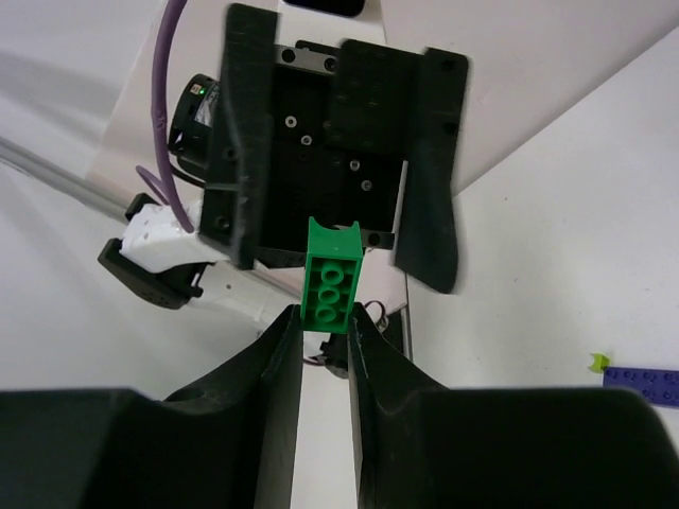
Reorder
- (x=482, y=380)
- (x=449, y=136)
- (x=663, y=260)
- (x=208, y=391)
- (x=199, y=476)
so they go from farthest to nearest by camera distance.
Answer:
(x=482, y=380) → (x=663, y=260) → (x=449, y=136) → (x=208, y=391) → (x=199, y=476)

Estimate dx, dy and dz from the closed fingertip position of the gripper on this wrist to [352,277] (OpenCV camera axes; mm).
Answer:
(9, -13, -21)

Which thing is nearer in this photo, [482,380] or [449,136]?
[449,136]

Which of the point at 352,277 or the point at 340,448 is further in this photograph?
the point at 340,448

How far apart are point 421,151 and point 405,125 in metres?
0.031

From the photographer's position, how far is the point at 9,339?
112.1 cm

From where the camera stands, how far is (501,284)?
0.577m

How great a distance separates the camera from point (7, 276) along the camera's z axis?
1.005m

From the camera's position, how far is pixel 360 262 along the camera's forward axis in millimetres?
124

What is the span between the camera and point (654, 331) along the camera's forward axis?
39.6cm

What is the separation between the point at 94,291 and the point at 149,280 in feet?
2.284

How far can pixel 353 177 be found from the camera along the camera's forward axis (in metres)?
0.201

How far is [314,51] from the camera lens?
0.194 m

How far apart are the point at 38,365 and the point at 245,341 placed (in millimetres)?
598

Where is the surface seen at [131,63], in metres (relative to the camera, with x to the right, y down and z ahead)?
(-0.338, -0.312, 0.666)

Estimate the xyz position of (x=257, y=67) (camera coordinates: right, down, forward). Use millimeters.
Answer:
(-34, -76, 166)

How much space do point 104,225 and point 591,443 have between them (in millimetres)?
1073

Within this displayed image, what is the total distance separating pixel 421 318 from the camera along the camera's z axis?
2.226 ft

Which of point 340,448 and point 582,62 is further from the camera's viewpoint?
point 340,448

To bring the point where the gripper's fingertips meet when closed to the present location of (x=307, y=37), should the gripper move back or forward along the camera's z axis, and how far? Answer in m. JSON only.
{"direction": "forward", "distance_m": 0.054}

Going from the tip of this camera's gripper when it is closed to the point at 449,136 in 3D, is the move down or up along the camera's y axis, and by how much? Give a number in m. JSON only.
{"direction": "up", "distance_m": 0.069}

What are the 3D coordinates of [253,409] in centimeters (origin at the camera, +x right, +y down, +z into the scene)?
(-1.3, 2.3, 6.2)

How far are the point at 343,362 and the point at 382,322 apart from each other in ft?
0.573

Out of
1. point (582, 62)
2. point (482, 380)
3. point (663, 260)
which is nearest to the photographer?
point (663, 260)

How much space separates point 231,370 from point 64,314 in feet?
4.027

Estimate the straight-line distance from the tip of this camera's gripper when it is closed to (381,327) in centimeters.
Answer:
59.3

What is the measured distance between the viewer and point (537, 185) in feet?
2.002
